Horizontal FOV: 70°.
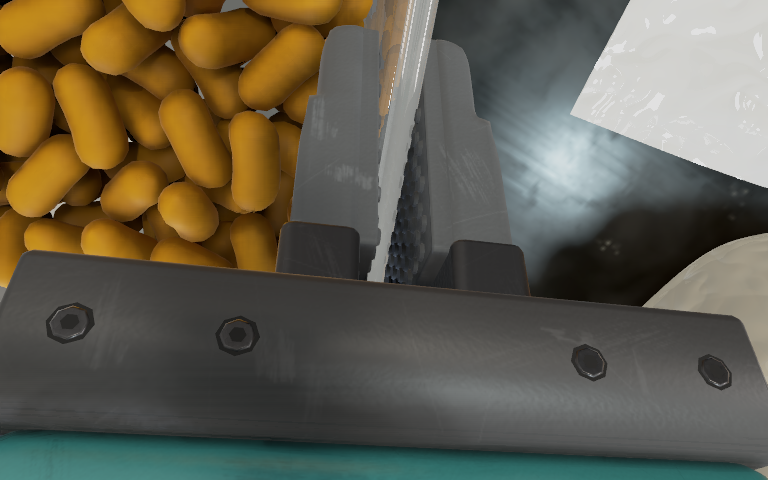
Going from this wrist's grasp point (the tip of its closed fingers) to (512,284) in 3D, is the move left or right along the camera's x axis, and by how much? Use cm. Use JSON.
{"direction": "right", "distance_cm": 1.9}

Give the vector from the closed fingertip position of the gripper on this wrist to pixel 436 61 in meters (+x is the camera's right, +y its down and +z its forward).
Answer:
(0.011, -0.003, -0.019)

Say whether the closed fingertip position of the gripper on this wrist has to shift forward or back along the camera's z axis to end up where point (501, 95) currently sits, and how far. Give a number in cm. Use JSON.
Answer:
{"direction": "forward", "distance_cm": 16.6}

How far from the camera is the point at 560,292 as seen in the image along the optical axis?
1.144 ft

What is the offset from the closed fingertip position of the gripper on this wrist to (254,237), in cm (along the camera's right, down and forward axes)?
(-3.5, 3.1, 2.1)

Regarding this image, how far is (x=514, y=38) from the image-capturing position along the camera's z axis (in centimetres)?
28.0

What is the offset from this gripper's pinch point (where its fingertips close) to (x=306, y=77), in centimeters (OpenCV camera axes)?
(-1.8, -0.6, 0.1)

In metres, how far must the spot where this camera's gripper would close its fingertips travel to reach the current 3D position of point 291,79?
0.022

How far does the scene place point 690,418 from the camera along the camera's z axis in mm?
68

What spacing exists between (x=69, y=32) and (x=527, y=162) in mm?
239

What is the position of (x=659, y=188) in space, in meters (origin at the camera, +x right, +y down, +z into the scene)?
(0.157, -0.029, 0.315)

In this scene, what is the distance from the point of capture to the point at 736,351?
0.075m

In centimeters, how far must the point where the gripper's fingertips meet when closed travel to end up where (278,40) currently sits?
2.7

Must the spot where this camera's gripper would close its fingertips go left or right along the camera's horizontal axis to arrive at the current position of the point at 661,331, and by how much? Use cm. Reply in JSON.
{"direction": "right", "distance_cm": 3.8}

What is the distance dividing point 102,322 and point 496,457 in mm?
46

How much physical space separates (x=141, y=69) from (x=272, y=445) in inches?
4.27

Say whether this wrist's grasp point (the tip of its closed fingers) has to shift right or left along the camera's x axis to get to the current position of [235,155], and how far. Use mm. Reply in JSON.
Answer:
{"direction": "left", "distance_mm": 35}

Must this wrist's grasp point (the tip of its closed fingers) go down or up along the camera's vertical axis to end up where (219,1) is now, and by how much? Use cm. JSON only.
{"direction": "up", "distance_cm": 2.0}

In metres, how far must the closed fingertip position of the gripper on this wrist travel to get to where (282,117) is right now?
0.037

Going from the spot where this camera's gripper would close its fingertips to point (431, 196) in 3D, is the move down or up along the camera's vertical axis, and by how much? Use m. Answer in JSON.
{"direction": "down", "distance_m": 0.025}
